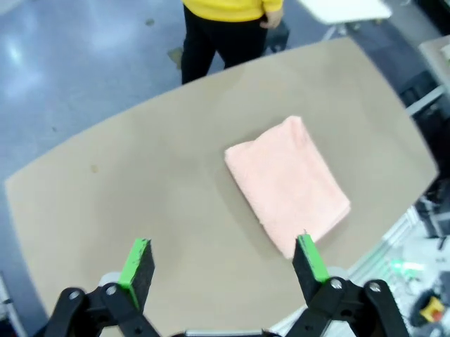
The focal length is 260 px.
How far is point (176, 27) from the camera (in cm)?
175.7
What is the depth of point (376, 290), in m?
0.086
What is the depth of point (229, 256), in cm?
51.3
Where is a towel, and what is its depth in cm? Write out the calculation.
Position in the image: (285, 179)
Edges: (260, 136), (319, 237)
Size in the image = sqrt((319 - 260)**2 + (237 - 136)**2) = 117 px
Physical size ~ 24.3 cm
Distance from the camera = focal length * physical size / size in the image = 260 * 24.3 / 117 = 54.0 cm
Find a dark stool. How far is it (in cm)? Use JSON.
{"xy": [277, 38], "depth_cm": 130.3}
